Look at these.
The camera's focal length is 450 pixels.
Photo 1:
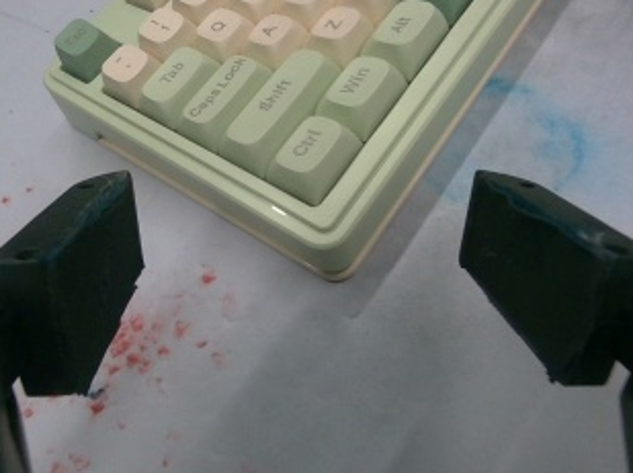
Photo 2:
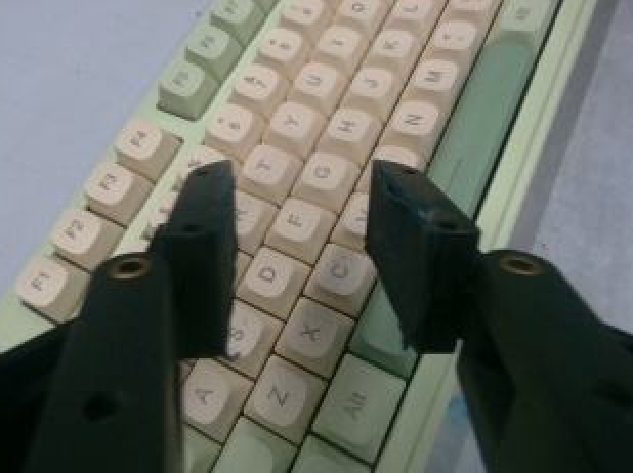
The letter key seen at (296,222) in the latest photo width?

16 mm

